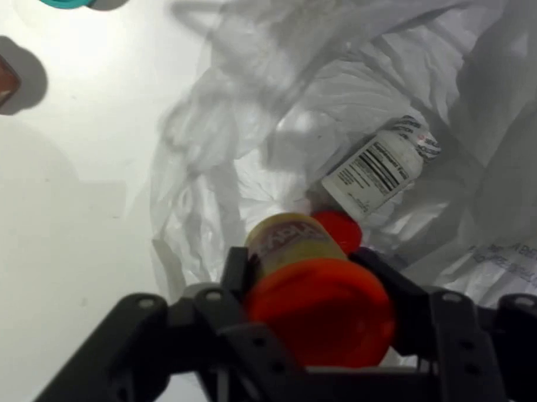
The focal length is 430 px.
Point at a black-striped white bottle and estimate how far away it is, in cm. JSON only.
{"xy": [376, 170], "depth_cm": 32.4}
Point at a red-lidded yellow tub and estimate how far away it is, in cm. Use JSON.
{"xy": [316, 293], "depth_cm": 12.8}
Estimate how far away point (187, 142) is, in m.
0.35
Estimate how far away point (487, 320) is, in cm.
11.6
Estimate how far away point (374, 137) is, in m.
0.34
